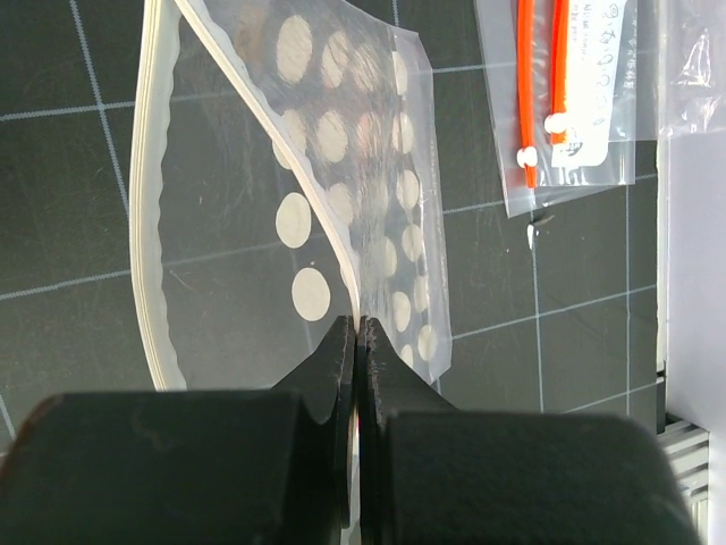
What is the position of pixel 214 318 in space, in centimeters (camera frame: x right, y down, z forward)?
(-11.2, 3.5, 33.1)

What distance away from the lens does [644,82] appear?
38.3 centimetres

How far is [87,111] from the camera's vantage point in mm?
281

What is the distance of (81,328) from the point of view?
30.3 centimetres

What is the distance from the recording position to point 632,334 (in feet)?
1.447

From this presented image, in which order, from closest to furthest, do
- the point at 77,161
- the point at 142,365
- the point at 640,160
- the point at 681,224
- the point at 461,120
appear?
1. the point at 77,161
2. the point at 142,365
3. the point at 461,120
4. the point at 640,160
5. the point at 681,224

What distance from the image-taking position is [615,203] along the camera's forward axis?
405 millimetres

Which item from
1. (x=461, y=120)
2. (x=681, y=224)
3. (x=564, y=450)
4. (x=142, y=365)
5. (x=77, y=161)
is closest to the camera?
(x=564, y=450)

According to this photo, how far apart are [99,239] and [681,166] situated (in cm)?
49.9

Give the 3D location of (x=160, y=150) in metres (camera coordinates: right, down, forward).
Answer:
(-0.141, -0.083, 0.304)

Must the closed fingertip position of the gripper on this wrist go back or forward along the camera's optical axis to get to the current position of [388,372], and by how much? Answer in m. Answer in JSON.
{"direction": "back", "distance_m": 0.055}

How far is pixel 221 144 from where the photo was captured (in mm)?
313

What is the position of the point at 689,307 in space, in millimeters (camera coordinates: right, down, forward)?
(338, 37, 458)

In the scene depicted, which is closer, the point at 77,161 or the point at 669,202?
the point at 77,161

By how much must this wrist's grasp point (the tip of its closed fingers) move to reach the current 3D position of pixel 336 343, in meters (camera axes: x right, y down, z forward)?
(-0.004, 0.000, -0.037)

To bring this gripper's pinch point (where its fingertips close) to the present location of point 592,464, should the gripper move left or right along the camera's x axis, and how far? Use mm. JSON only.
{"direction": "right", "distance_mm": 19}

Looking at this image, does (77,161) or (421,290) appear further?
(421,290)

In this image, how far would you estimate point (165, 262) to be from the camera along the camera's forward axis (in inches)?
12.41

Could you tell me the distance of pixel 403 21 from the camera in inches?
12.69

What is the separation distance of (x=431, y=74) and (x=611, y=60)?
0.161m

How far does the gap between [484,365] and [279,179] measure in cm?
23.9

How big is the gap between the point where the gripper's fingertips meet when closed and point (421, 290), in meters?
0.225

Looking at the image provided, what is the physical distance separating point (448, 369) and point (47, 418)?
0.377 meters

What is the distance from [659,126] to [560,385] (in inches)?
10.06

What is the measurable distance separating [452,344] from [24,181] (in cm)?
33.3

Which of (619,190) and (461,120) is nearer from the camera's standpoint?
(461,120)

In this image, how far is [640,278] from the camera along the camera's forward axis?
431mm
